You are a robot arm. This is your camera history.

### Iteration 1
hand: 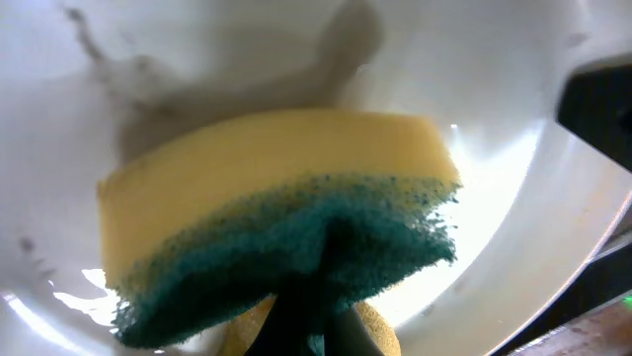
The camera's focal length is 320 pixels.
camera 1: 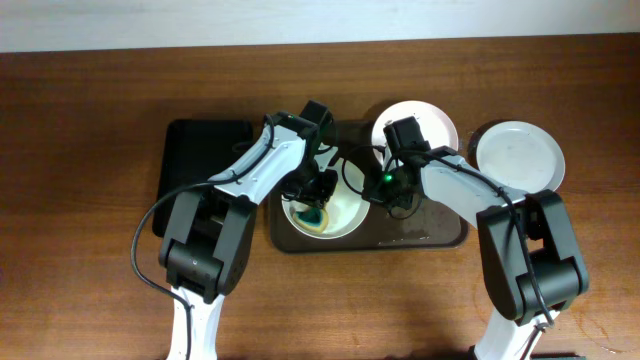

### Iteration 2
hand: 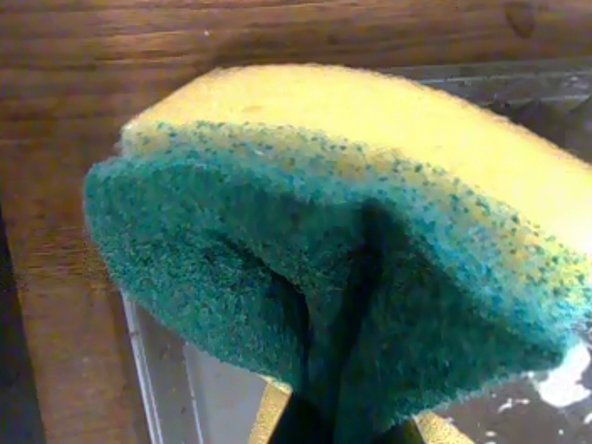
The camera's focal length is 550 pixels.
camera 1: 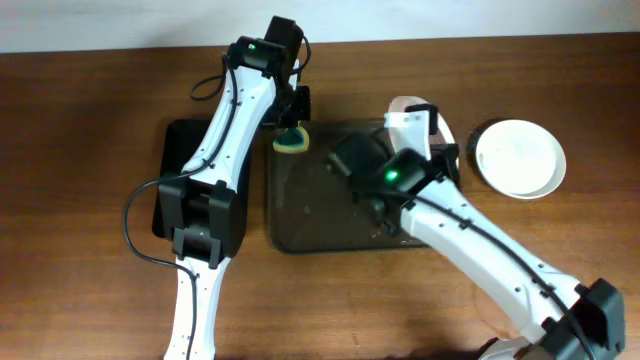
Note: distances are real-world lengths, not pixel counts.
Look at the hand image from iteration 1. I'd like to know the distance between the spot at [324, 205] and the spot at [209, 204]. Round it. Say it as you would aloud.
three centimetres
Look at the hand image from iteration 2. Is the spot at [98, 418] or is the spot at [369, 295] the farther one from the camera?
the spot at [98, 418]
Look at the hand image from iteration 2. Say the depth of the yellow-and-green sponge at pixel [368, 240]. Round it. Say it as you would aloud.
seven centimetres
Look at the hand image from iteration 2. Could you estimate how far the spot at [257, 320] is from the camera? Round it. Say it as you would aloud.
nine centimetres
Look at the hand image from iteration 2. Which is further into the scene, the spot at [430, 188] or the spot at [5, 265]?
the spot at [5, 265]
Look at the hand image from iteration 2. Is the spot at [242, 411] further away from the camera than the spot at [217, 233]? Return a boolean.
true
